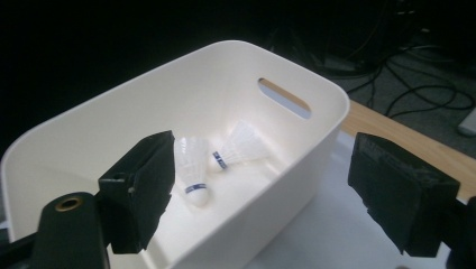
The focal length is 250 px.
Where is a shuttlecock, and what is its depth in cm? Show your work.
Location: (191, 147)
Edge pixels: (191, 137), (191, 202)
Apparent size = 202 - 137 = 65 px
Actual size ≈ 8.1 cm
Depth = focal length · actual size / apparent size = 250 · 8.1 / 65 = 31.2 cm
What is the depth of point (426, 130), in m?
1.163
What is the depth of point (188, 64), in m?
0.284
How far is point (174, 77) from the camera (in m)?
0.282
